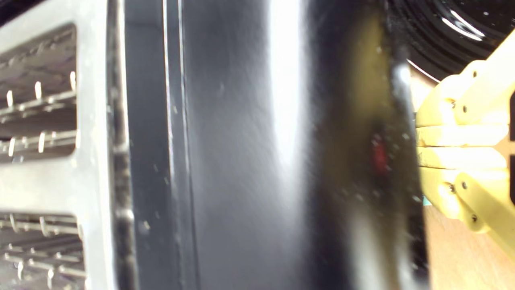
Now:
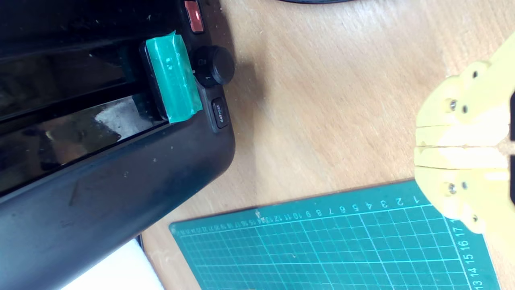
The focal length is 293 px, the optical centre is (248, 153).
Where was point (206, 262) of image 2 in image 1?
out of view
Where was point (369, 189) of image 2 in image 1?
out of view
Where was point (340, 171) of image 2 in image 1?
out of view
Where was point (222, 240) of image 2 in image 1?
out of view
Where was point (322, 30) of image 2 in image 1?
out of view
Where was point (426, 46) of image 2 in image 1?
out of view
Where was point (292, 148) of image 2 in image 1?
[474, 250]
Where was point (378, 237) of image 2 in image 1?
out of view
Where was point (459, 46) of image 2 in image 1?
out of view
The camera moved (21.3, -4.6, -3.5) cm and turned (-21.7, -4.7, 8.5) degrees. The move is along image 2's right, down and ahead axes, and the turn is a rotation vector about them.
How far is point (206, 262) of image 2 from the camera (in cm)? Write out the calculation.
In image 1: out of view, so can't triangulate
Depth ~ 50.8 cm
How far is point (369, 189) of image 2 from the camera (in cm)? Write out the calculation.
In image 1: out of view, so can't triangulate
Depth ~ 29.3 cm
